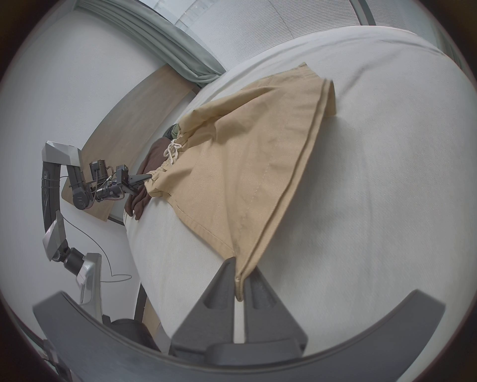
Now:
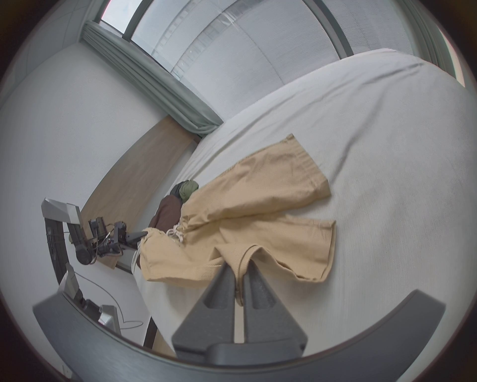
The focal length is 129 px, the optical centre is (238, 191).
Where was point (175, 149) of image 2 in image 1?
[172, 98]
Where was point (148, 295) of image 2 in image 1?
[132, 240]
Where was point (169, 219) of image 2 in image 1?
[158, 160]
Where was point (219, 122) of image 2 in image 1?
[221, 72]
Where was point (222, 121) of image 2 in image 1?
[225, 71]
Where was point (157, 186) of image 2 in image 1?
[151, 136]
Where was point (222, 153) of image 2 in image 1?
[222, 92]
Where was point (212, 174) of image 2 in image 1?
hidden
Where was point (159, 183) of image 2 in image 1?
[154, 132]
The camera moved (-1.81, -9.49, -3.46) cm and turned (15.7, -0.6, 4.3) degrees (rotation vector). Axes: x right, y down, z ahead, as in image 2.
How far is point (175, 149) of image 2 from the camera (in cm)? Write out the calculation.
Same point in image 1: (172, 98)
Lens distortion: too large to triangulate
Estimated depth: about 115.3 cm
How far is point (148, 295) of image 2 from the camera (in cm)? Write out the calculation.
Same point in image 1: (132, 240)
Lens distortion: too large to triangulate
Estimated depth: about 33.8 cm
